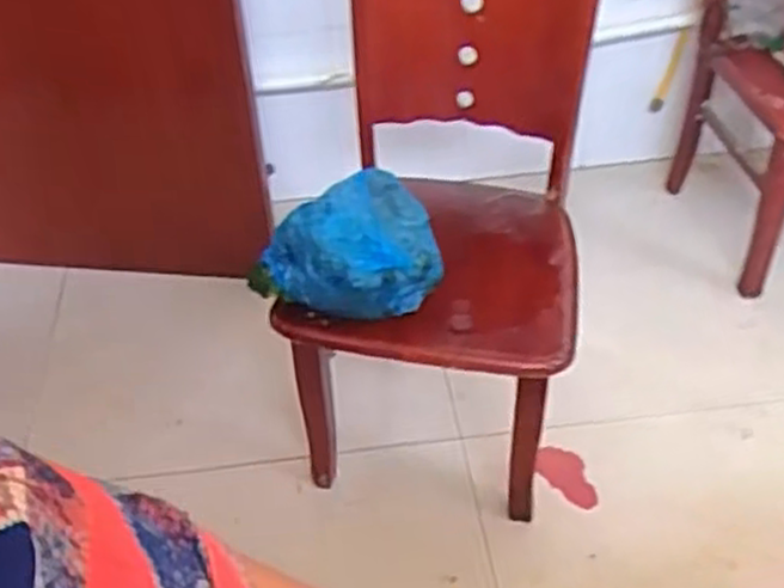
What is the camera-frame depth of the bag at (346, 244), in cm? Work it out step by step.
Edge pixels: (249, 275), (443, 275)
Physical span across the view ≈ 27.7 cm
Span in the image = 443 - 249 = 194 px
Focal length ≈ 910 px
Depth = focal length × physical span / span in the image = 910 × 27.7 / 194 = 129.9 cm
